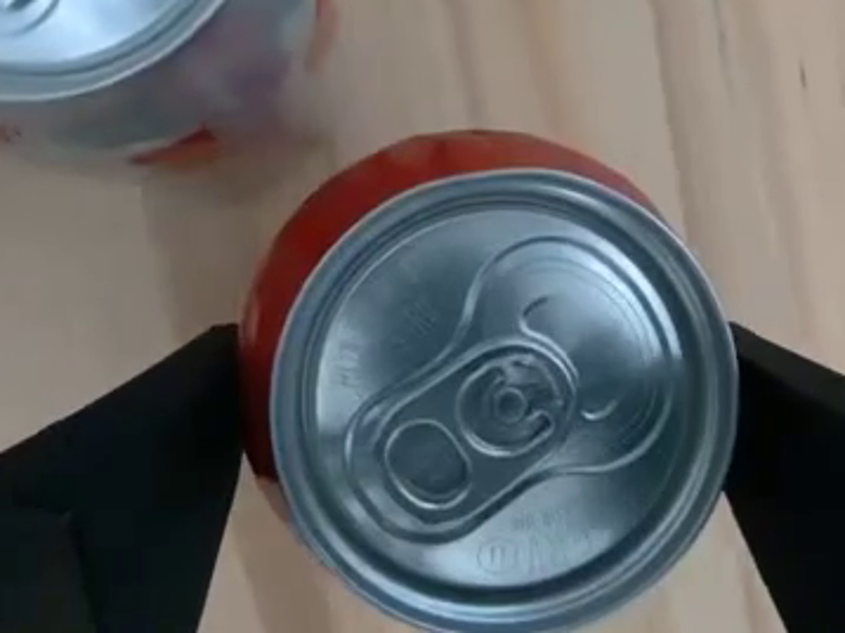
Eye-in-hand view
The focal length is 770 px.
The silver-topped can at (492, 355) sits 2.1 centimeters from the gripper's fingertips.
